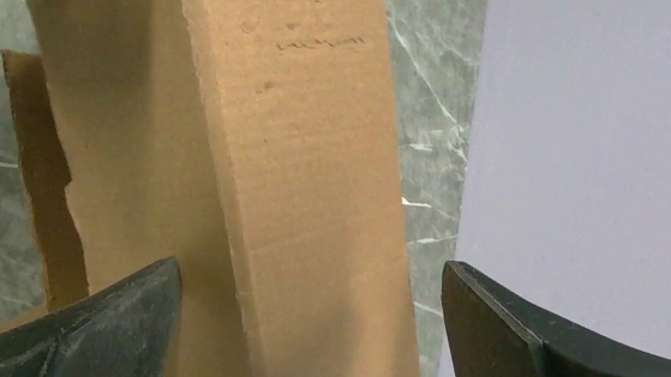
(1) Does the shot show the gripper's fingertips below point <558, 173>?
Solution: Yes
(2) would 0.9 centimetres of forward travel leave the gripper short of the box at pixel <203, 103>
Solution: Yes
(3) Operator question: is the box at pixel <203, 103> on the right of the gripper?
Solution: No
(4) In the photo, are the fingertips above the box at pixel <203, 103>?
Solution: No
